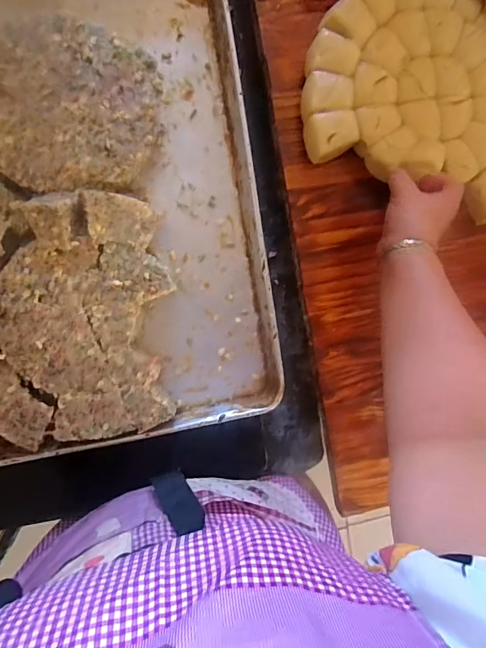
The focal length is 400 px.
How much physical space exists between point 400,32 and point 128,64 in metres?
0.34

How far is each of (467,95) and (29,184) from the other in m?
0.55

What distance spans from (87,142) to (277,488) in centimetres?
50.5

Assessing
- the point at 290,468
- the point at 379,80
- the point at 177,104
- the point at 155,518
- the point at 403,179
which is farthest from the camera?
the point at 290,468

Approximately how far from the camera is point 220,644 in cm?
18.0

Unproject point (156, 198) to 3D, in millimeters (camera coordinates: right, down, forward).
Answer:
(-115, -168, 545)

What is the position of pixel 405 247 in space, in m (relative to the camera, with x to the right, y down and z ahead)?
(0.170, -0.080, 0.412)

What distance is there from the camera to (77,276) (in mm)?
492

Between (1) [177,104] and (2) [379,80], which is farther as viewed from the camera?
(1) [177,104]

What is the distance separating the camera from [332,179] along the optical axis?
53.8cm

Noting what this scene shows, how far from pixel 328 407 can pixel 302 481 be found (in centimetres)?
16.9

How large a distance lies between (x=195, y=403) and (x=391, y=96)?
470 millimetres

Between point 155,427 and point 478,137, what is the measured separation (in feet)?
1.83

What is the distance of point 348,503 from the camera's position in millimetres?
552

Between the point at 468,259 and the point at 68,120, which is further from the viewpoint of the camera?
the point at 468,259

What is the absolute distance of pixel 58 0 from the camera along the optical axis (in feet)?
1.66

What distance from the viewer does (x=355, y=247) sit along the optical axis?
53.4cm

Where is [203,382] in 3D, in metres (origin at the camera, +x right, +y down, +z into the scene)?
(-0.053, 0.082, 0.564)

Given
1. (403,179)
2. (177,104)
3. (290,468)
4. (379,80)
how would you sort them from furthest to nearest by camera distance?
(290,468) → (177,104) → (379,80) → (403,179)

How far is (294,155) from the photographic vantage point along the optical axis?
20.76 inches

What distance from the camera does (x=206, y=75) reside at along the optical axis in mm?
537

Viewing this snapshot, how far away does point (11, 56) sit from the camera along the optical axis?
0.47m

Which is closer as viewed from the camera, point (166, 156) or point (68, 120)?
point (68, 120)
